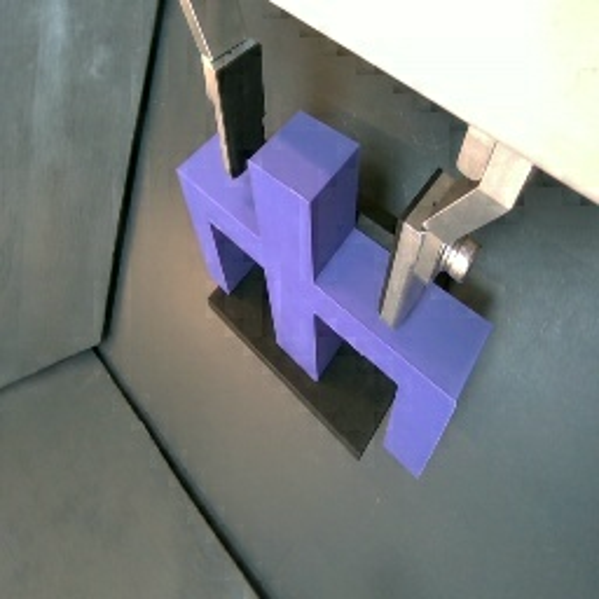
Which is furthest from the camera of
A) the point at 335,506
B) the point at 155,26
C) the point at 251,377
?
the point at 155,26

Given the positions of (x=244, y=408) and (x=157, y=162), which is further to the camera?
(x=157, y=162)

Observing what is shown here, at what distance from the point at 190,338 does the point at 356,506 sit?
0.543 ft

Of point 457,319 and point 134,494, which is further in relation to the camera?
point 134,494

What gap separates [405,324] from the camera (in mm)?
138

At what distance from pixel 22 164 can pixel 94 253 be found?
0.254 ft

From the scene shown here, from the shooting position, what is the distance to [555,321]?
0.543ft

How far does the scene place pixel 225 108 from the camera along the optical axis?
0.477ft

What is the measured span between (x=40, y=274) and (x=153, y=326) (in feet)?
0.378

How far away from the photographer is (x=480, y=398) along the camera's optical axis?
18.6 cm

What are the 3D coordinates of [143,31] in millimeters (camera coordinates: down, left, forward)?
(-159, 118, 287)

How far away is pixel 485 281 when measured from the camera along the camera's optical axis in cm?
18.0

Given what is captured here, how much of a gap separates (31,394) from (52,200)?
0.535 ft

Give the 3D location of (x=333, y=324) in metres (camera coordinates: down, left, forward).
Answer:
(0.008, -0.017, 0.156)

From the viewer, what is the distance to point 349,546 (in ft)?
0.777

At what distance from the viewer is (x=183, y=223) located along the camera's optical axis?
0.986 ft

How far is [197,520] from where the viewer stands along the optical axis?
0.307 m

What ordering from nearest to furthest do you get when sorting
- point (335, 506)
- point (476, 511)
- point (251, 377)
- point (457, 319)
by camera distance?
point (457, 319) → point (476, 511) → point (335, 506) → point (251, 377)

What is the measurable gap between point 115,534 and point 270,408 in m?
0.170

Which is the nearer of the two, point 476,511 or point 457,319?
point 457,319

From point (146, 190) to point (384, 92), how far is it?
0.220 metres

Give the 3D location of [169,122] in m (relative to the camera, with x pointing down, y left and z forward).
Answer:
(-0.109, 0.102, 0.299)

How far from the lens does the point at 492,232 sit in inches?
6.96
